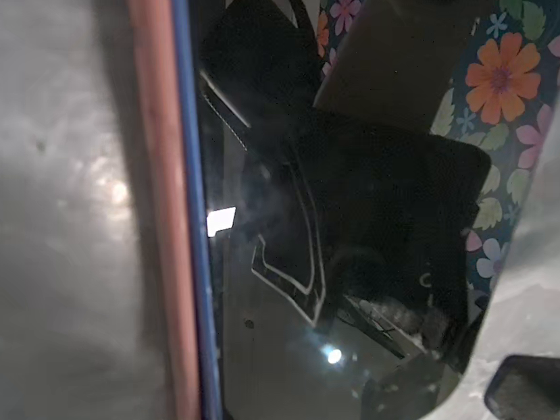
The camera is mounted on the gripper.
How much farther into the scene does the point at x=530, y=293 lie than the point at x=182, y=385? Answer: 88 mm
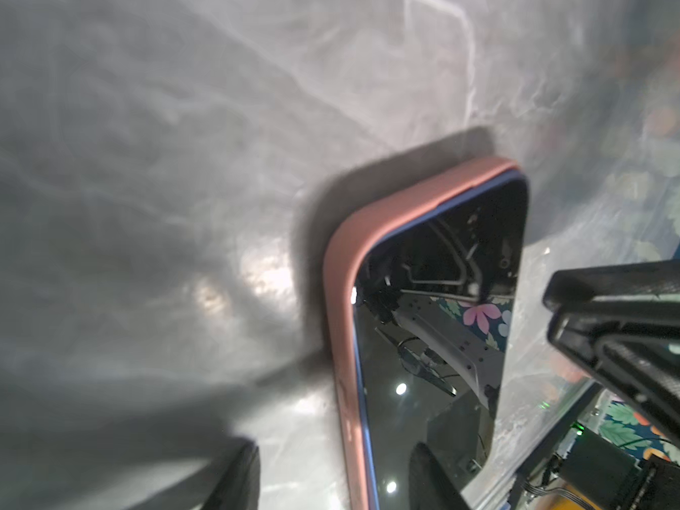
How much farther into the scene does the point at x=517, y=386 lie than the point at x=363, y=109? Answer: 158 mm
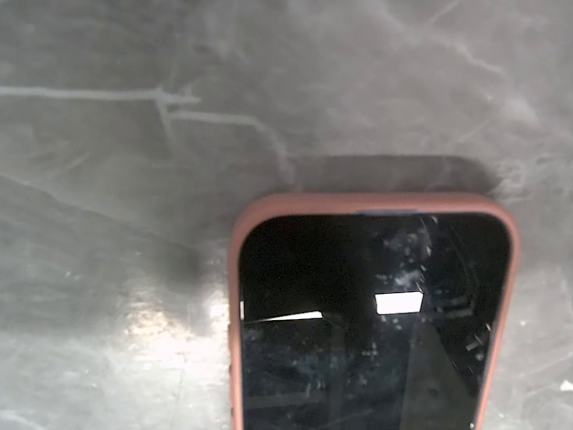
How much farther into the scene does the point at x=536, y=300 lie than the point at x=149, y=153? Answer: 22 mm
